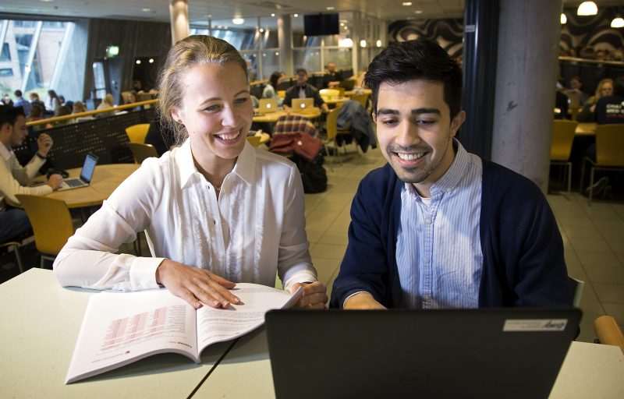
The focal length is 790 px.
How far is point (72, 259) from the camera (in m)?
2.03
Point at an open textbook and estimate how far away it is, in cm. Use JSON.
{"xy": [163, 325], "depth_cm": 178.6}
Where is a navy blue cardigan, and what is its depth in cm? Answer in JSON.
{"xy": [501, 238], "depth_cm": 184.1}
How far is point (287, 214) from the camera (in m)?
2.22
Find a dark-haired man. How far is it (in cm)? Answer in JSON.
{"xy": [443, 205], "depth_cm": 188.6}
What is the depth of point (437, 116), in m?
1.79
